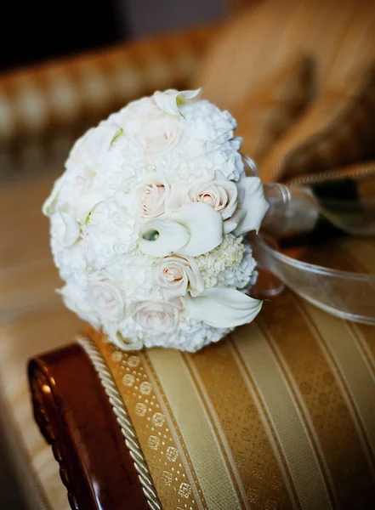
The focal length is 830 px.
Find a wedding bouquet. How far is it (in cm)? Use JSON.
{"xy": [158, 225], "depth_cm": 69.1}
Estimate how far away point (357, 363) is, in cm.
79.2
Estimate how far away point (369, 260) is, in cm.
86.9
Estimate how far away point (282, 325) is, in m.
0.805
